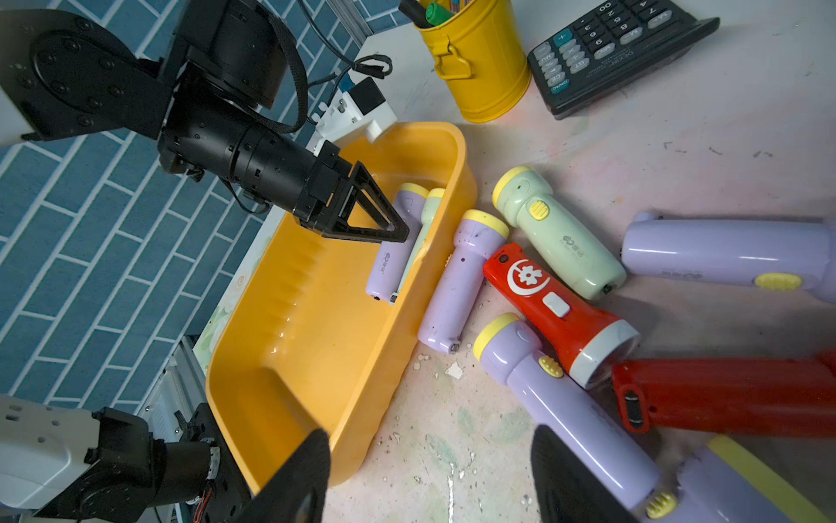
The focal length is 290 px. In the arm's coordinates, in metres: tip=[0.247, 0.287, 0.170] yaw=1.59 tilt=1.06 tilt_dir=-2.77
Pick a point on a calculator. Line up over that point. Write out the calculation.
Calculator: at (628, 37)
Going straight down, the gripper lands at: (538, 441)
Gap right in the image ≈ 0.140 m
Gap up in the image ≈ 0.305 m
Image right, in the arm's axes = (cos(yaw), sin(yaw)) = (cos(1.59), sin(1.59)) = (-0.019, 1.000)
Image up, in the arm's axes = (-sin(yaw), cos(yaw)) = (-1.000, -0.019)
Move = gap right * image right + gap up * image up = 0.140 * (-0.019, 1.000) + 0.305 * (-1.000, -0.019) = (-0.308, 0.134) m
Goal = tip + move = (0.247, 0.287) + (-0.308, 0.134) = (-0.061, 0.421) m
Length of the move = sqrt((-0.308)^2 + 0.134^2) = 0.336 m
Lined up before the move (within 0.02 m)? 0.336 >= 0.02, so no
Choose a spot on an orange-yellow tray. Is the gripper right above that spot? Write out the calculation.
Orange-yellow tray: at (315, 345)
Going straight down, the gripper lands at: (538, 441)
Gap right in the image ≈ -0.258 m
Gap up in the image ≈ 0.097 m
Image right, in the arm's axes = (cos(yaw), sin(yaw)) = (cos(1.59), sin(1.59)) = (-0.019, 1.000)
Image up, in the arm's axes = (-sin(yaw), cos(yaw)) = (-1.000, -0.019)
Move = gap right * image right + gap up * image up = -0.258 * (-0.019, 1.000) + 0.097 * (-1.000, -0.019) = (-0.092, -0.260) m
Goal = tip + move = (0.247, 0.287) + (-0.092, -0.260) = (0.155, 0.027) m
Length of the move = sqrt((-0.092)^2 + (-0.260)^2) = 0.276 m
Lined up (within 0.02 m)? 0.276 >= 0.02, so no
